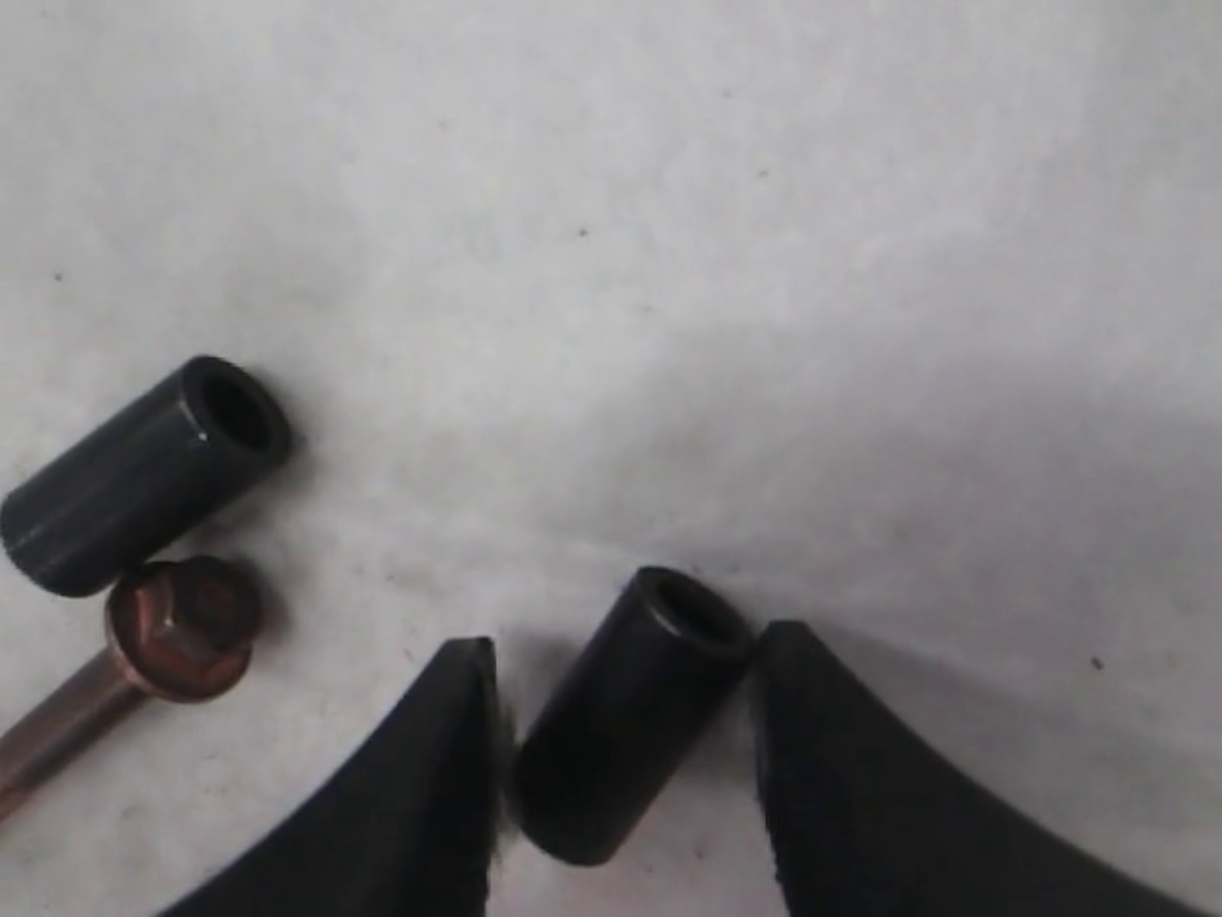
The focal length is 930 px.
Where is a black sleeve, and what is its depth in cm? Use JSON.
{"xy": [623, 719], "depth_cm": 10.7}
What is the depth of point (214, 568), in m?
0.124
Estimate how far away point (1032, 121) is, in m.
0.105
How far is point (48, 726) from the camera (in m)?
0.127
